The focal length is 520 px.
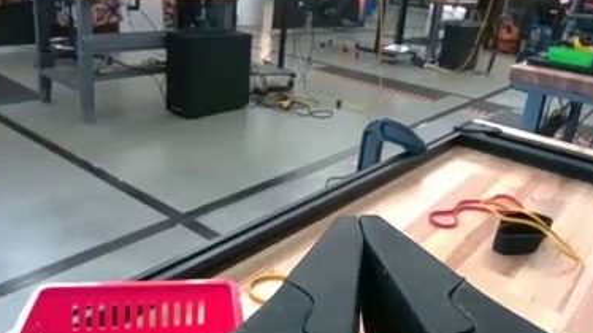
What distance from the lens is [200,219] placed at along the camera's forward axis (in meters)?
2.35

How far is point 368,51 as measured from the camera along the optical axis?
5.68m

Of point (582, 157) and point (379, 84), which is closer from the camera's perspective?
point (582, 157)

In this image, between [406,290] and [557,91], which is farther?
[557,91]

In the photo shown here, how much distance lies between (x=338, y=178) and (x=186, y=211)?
0.93 meters

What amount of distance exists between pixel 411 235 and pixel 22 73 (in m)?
4.59

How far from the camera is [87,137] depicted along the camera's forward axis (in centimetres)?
316.8

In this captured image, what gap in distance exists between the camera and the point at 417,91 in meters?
4.92

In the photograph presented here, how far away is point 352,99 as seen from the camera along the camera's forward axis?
14.659 ft

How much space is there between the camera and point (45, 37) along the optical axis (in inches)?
140.60

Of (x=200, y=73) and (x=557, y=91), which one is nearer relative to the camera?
(x=557, y=91)

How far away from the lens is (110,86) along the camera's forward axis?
4223mm

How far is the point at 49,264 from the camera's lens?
1934 millimetres

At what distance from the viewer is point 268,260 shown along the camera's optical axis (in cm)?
44.2

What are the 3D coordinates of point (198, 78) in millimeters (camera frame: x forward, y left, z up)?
(3542, 664, 605)

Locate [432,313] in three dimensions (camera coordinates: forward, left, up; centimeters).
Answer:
(6.5, -1.7, -1.9)

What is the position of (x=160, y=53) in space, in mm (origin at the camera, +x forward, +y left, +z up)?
(4398, 1149, 967)

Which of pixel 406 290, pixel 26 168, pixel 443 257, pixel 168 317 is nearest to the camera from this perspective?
pixel 406 290

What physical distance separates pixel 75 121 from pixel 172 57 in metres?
0.76

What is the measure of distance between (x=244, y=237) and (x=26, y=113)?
3.52 metres

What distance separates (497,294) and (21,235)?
2097 mm

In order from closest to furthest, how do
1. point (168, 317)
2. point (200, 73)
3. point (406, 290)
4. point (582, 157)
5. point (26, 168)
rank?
point (406, 290) < point (168, 317) < point (582, 157) < point (26, 168) < point (200, 73)

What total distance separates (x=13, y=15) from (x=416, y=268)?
539.3 cm
